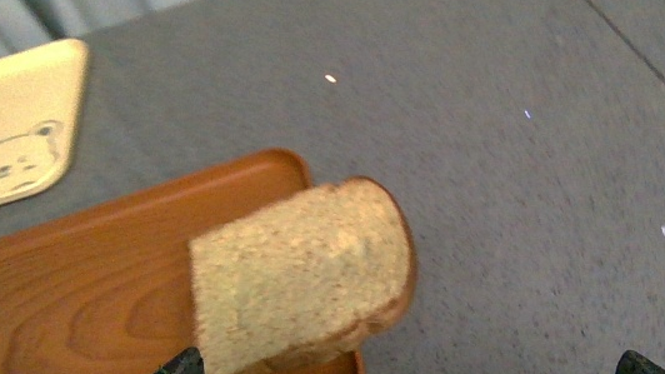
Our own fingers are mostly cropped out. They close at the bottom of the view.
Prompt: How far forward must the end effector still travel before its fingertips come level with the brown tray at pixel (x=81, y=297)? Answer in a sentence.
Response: Moving straight along its axis, the tool tip reaches the level of the brown tray at pixel (x=81, y=297) after 208mm.

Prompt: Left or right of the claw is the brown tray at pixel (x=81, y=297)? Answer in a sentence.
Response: For alignment with the brown tray at pixel (x=81, y=297), the direction of travel is left.

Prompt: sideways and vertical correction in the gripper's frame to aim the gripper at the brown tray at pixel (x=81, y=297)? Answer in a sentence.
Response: In the gripper frame, pointing the fingers straight at the brown tray at pixel (x=81, y=297) calls for a shift of 210mm to the left and 131mm down.

